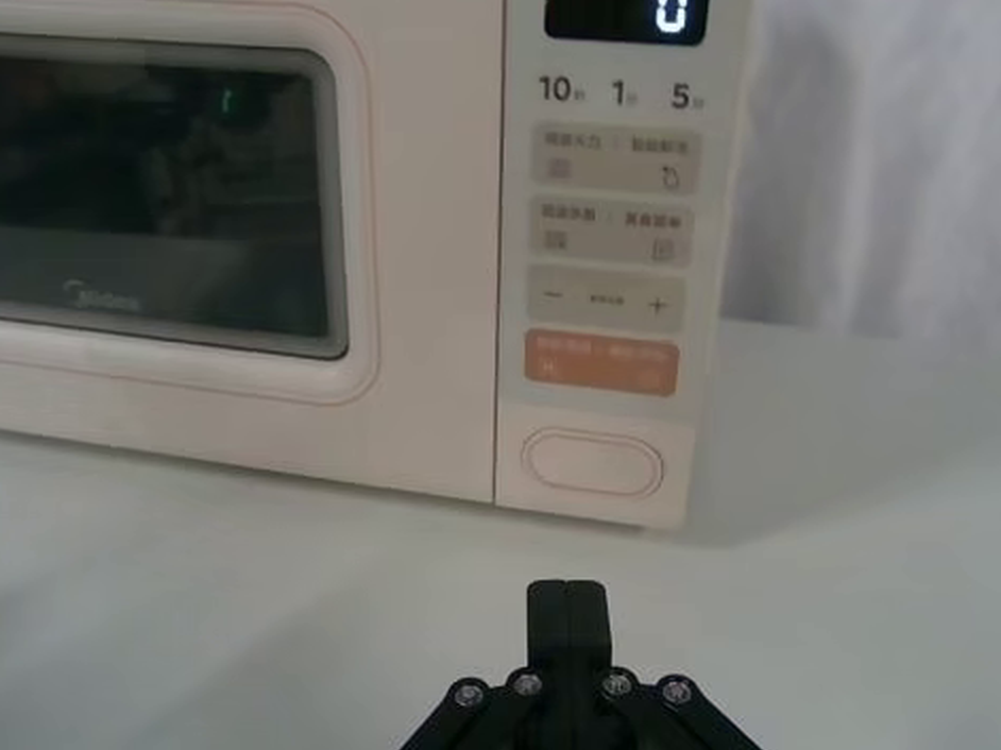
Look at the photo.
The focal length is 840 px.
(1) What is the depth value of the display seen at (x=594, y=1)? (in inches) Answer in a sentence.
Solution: I'd estimate 10.7 inches.
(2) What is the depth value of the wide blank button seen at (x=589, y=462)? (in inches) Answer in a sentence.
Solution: I'd estimate 13.5 inches.
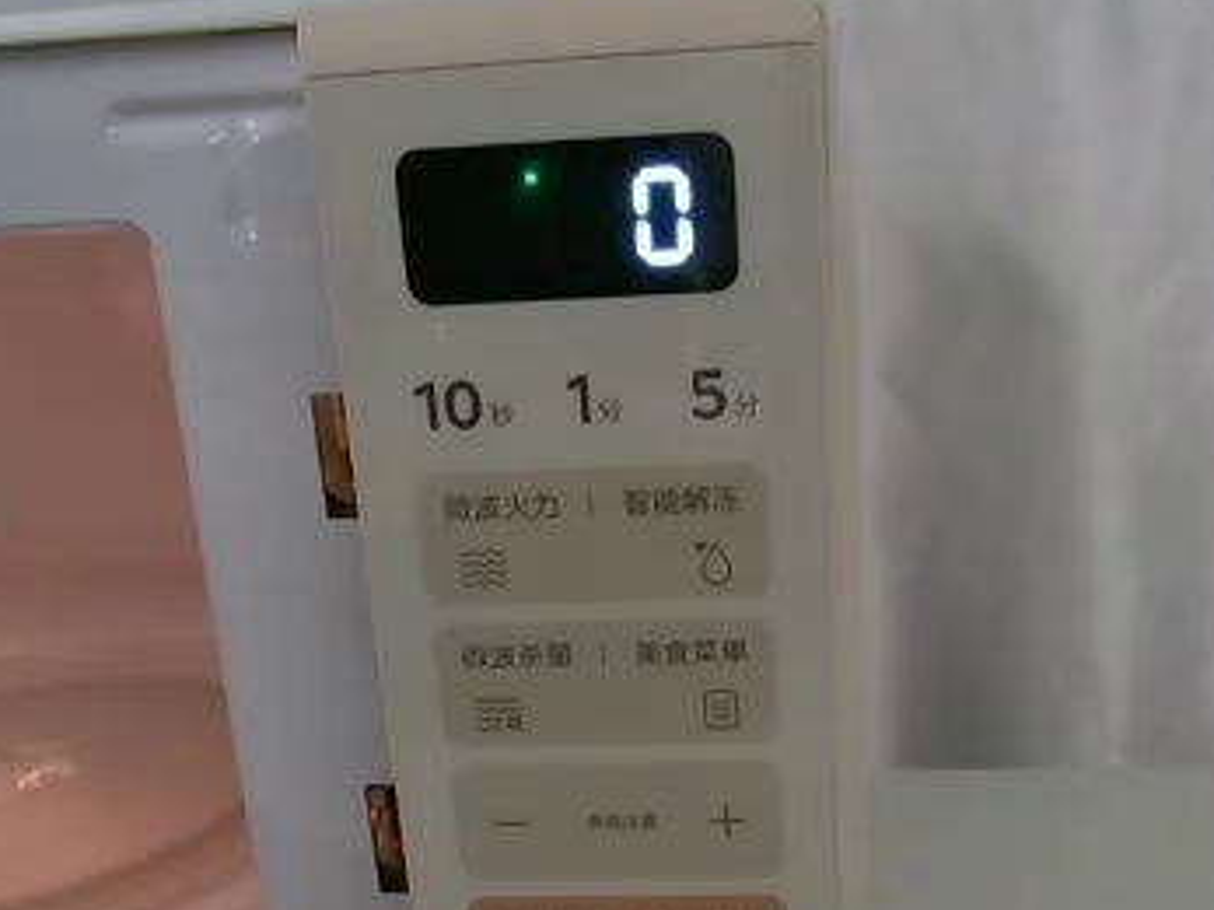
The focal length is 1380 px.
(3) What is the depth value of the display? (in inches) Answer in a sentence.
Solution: I'd estimate 8.4 inches.
